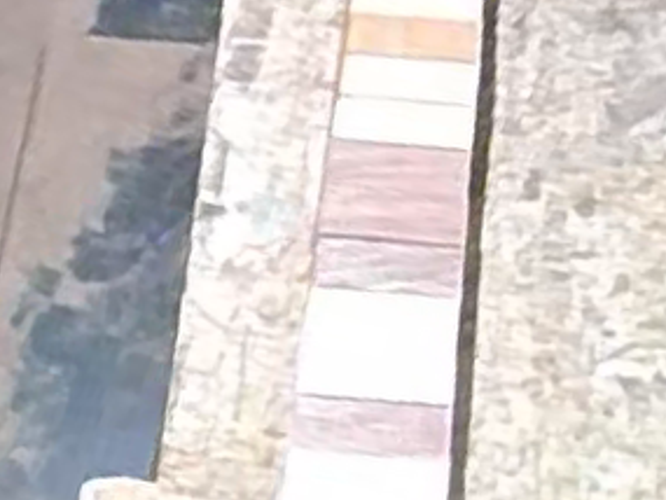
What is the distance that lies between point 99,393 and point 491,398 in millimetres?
960

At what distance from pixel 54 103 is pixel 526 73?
1.081 metres

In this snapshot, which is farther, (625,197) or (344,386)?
(625,197)

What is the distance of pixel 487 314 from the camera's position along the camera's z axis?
1.808ft

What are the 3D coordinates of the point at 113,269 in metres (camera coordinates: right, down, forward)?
(-0.234, 0.021, 1.516)

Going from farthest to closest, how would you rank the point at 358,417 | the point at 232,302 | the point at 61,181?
the point at 61,181, the point at 232,302, the point at 358,417

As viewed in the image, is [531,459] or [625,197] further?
[625,197]

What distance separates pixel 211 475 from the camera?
0.523m

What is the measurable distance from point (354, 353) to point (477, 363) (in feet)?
0.178

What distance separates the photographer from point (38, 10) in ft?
5.458

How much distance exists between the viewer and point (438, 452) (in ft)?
1.639

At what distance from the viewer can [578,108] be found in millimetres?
597

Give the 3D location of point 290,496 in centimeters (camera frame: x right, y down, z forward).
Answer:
(-1.4, 8.5, 49.1)

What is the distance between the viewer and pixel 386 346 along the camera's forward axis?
51.6 centimetres

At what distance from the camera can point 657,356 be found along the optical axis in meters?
0.538

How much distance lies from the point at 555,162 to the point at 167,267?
0.972m

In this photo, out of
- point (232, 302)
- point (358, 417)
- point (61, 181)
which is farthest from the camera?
point (61, 181)

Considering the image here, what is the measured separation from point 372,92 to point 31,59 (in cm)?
112.4

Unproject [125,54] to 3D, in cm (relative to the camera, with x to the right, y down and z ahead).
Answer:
(-24.4, -22.9, 165.2)

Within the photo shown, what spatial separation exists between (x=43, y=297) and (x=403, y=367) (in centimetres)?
103.6

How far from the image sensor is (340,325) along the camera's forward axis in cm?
52.1

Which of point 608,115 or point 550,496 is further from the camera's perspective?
point 608,115

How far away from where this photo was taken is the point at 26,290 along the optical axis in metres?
1.496
